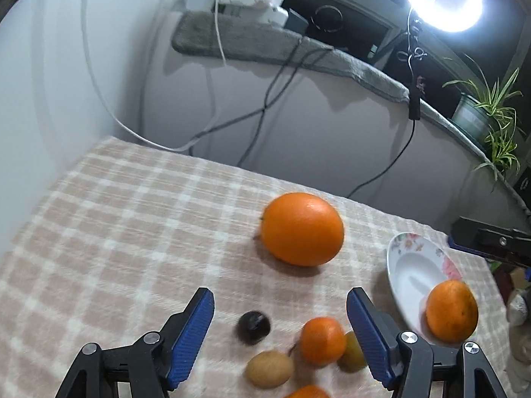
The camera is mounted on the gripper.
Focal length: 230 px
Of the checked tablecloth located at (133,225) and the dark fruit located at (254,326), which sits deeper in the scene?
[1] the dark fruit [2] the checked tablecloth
2
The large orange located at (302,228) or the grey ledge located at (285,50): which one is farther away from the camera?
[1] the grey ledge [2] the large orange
1
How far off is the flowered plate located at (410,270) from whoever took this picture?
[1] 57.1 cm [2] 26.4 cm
2
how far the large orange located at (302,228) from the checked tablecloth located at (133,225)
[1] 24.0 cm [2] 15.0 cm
2
